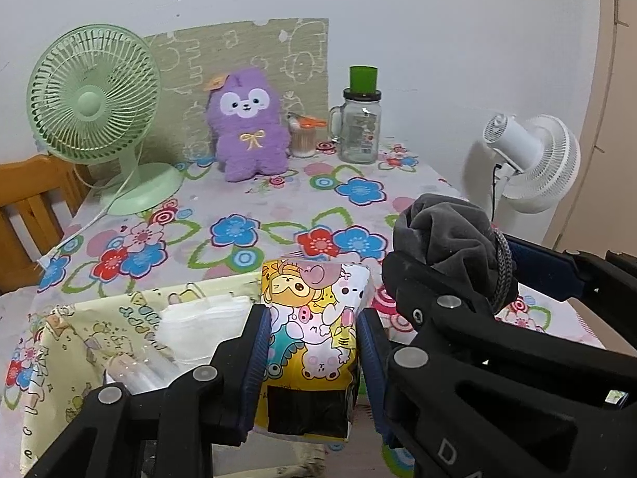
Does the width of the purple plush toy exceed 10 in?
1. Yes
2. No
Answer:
2
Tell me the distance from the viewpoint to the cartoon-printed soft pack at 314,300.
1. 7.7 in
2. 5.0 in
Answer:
2
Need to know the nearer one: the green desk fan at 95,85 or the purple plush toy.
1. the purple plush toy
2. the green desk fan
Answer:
2
